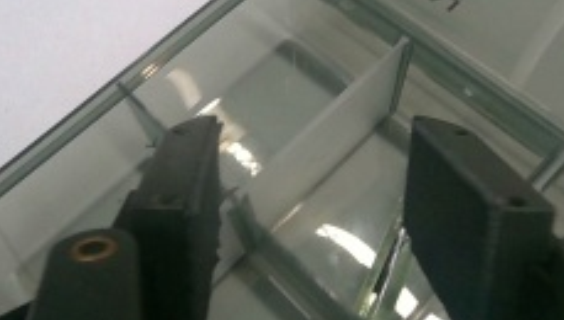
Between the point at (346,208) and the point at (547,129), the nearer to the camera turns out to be the point at (547,129).
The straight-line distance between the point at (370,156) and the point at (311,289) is 4.7 centimeters.
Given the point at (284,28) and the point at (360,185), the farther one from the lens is the point at (284,28).
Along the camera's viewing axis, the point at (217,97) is 18.8 centimeters out.
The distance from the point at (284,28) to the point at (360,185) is 6.8 centimeters.
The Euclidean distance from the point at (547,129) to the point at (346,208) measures 6.1 centimeters.
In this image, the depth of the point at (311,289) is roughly 15.5 centimeters.
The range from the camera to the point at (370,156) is 17.3 centimeters.
